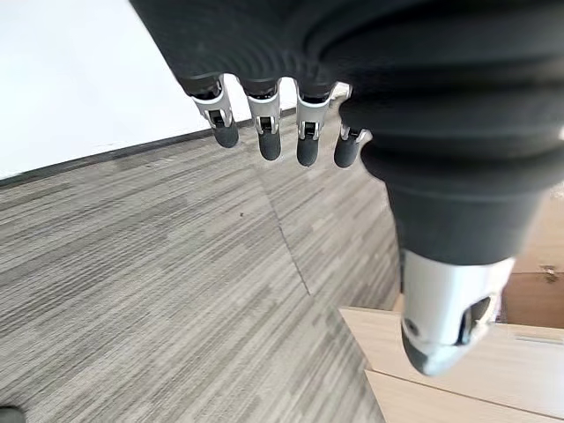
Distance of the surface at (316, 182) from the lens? 46.1 inches
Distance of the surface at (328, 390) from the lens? 41.0 inches
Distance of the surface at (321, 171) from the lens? 47.7 inches
